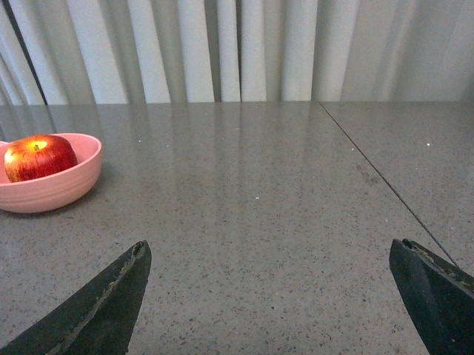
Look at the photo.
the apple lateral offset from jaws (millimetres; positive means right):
-219
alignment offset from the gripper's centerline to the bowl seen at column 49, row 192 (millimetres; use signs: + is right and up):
(-194, -85)
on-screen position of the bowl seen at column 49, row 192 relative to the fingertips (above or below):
above
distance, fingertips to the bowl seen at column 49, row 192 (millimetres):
270
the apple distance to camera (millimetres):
312
